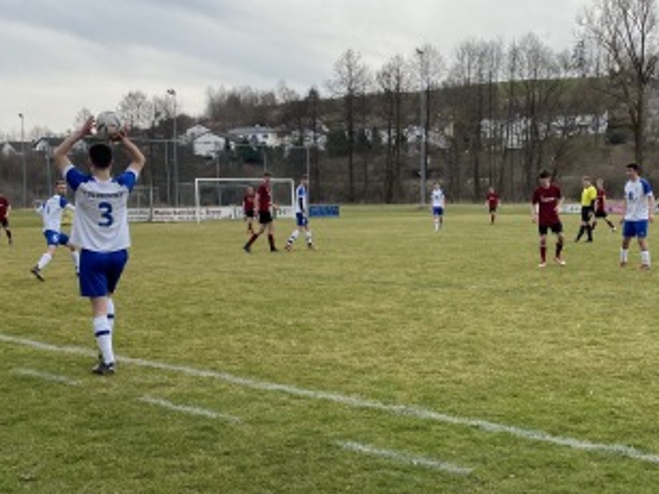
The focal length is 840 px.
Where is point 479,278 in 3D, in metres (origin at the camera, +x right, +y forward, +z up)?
(3.02, 16.68, -0.63)

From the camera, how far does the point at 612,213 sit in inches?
1896

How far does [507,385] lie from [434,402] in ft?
2.99

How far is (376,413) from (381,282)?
384 inches

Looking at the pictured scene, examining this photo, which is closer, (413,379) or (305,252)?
(413,379)

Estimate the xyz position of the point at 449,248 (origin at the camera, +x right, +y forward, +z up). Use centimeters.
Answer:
(363, 2514, -5)

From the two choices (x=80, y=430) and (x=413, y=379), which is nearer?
(x=80, y=430)

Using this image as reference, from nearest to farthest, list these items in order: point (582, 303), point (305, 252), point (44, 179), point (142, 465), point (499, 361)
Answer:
point (142, 465) → point (499, 361) → point (582, 303) → point (305, 252) → point (44, 179)

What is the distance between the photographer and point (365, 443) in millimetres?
5888

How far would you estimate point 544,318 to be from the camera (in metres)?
11.4

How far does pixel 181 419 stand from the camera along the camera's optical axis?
22.0 ft

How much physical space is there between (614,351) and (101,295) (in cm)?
545

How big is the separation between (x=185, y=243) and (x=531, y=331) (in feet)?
67.8

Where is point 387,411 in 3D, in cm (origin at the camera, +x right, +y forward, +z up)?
(47, 673, -134)

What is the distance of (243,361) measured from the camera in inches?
351

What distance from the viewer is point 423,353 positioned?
9114mm

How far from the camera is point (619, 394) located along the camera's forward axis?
23.3ft

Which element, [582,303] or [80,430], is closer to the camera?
[80,430]

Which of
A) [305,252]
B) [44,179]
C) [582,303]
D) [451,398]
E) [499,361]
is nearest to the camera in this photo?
[451,398]

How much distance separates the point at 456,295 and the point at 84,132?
7926 mm

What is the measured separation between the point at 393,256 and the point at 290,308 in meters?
9.87

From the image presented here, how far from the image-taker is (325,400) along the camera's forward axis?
7.14 m

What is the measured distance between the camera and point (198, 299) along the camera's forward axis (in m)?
14.1
